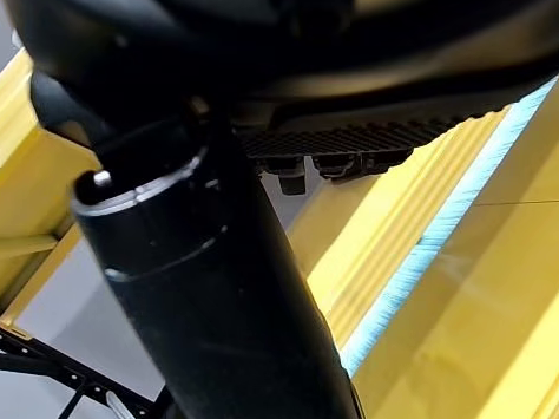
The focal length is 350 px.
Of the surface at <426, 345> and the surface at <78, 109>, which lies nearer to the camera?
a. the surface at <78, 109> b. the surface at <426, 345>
a
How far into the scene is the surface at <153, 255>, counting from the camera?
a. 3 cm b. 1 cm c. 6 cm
c
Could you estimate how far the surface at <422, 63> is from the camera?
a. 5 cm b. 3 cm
a
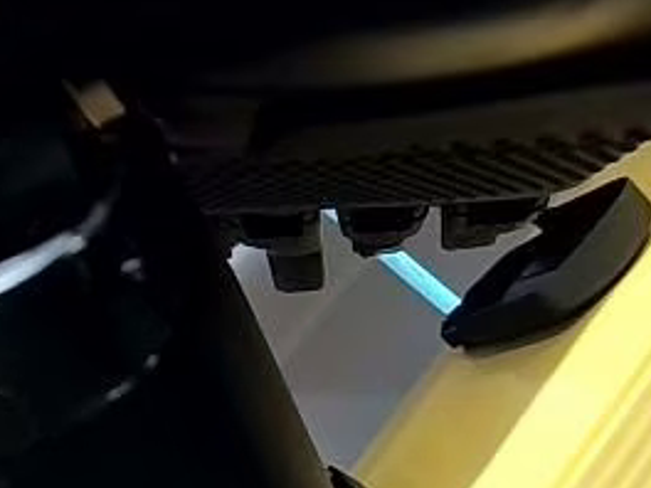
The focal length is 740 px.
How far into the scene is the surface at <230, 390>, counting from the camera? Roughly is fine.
6 cm.
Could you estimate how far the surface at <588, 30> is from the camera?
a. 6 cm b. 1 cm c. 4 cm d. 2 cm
a
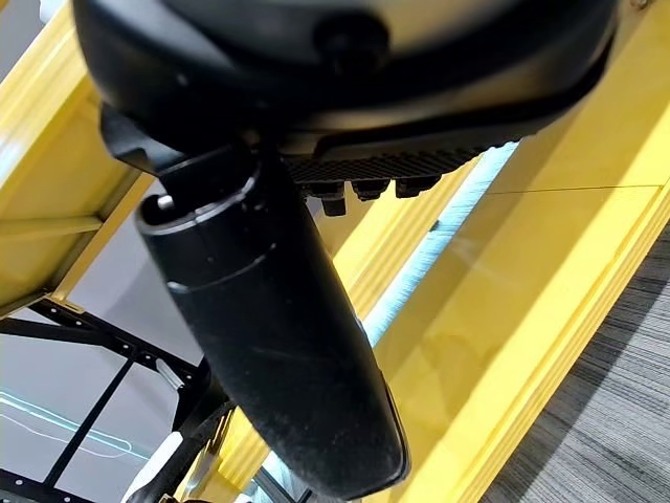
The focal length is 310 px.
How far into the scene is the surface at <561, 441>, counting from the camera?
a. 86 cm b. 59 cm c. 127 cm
b
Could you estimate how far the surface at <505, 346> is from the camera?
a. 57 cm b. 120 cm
a
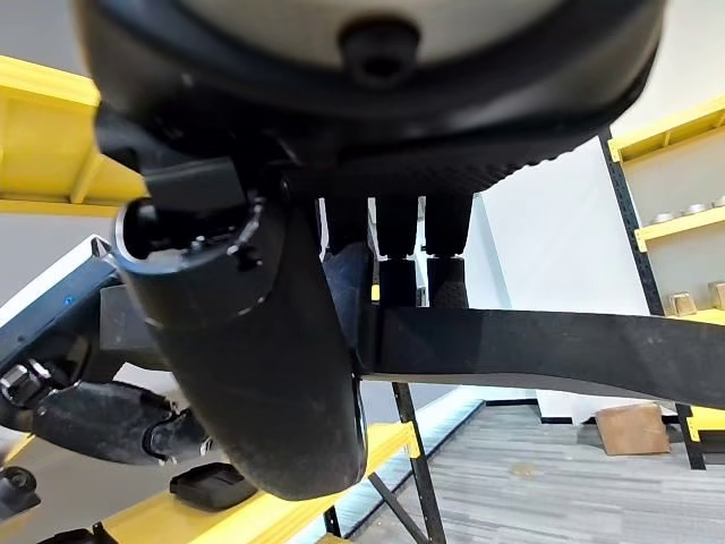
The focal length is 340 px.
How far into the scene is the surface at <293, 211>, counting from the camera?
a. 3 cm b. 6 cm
b
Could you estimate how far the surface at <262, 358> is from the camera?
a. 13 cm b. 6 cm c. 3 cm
b
